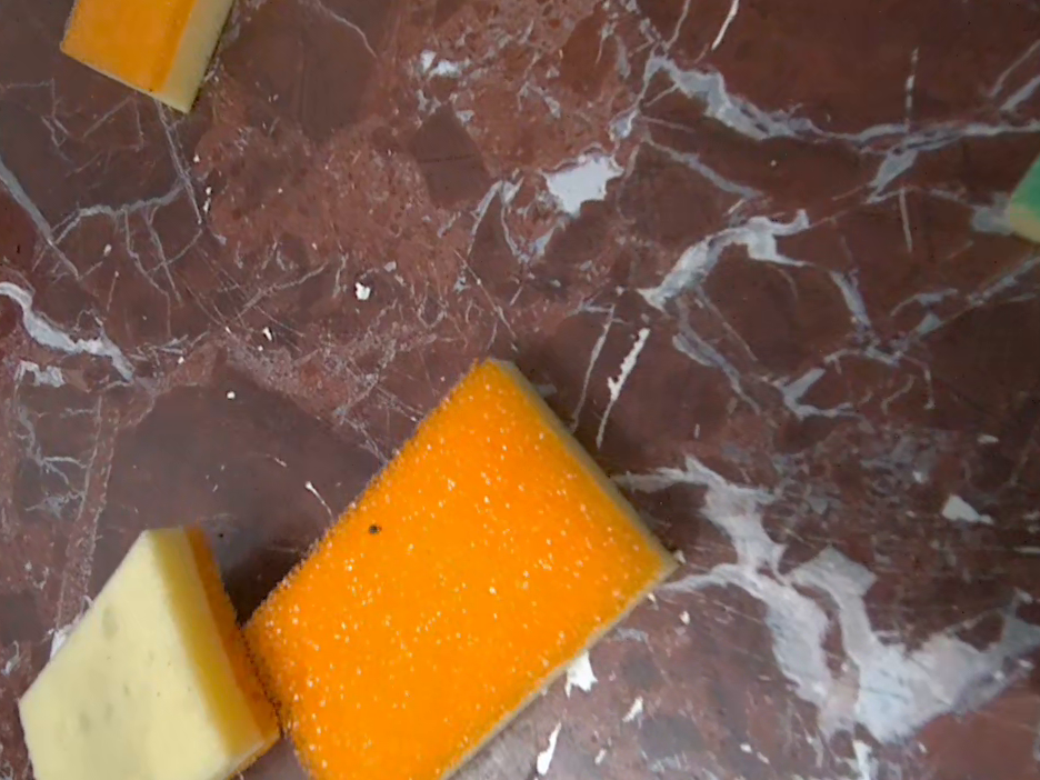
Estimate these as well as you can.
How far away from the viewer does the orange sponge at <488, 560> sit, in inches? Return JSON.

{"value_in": 7.6}

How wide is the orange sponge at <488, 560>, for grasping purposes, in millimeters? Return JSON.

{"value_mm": 69}

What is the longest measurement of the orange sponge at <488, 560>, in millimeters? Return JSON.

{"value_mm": 115}

